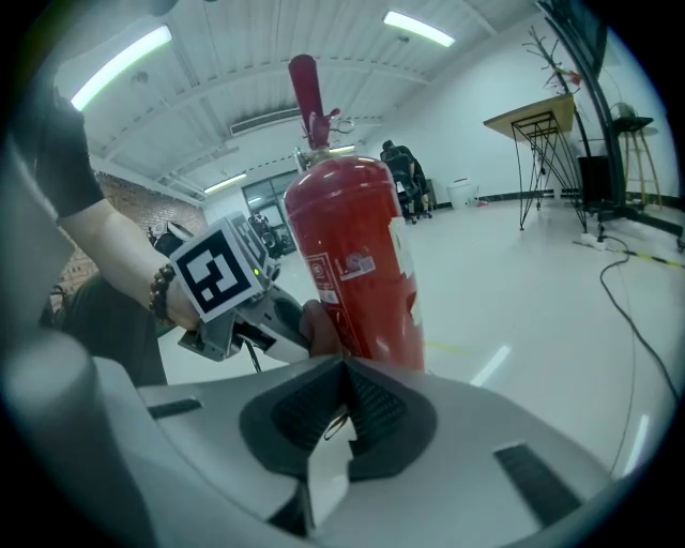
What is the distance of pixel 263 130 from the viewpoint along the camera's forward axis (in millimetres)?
2353

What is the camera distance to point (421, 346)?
0.190 meters

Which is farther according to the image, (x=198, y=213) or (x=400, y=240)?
(x=198, y=213)

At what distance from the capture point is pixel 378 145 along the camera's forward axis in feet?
13.594

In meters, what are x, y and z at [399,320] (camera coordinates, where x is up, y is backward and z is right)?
(-0.052, -0.160, 0.061)

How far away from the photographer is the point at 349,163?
0.417 feet

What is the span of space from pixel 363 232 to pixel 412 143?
4627mm

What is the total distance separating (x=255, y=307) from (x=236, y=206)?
5.531 meters

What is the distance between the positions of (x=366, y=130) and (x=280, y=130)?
2.740 m

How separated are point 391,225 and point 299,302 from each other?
2.820 feet

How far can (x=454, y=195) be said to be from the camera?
240.3 cm

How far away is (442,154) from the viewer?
264.1 centimetres

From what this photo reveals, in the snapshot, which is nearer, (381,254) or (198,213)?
(381,254)

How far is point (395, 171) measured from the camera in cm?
214.2

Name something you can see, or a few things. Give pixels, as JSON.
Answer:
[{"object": "tall stand", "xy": [542, 119]}, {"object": "long ceiling lights", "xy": [119, 65]}]

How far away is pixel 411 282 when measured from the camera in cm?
16.2

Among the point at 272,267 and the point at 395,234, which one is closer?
the point at 395,234

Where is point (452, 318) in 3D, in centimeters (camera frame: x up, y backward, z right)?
(-13.9, -41.0, 32.5)
